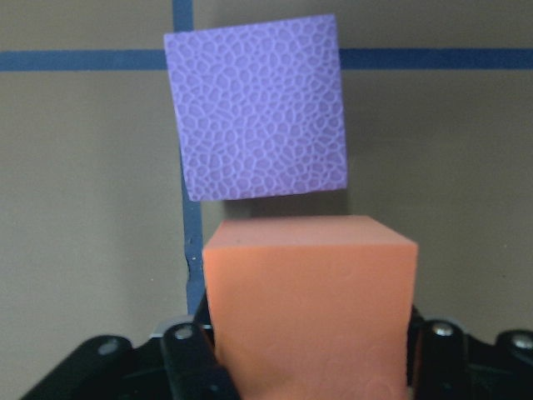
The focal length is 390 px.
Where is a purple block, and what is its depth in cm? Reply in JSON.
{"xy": [258, 93], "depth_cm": 13.3}
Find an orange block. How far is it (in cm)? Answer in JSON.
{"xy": [310, 293], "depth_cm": 11.5}
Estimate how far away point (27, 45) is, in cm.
19.5
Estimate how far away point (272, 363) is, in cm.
12.0
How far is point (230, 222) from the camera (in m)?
0.17
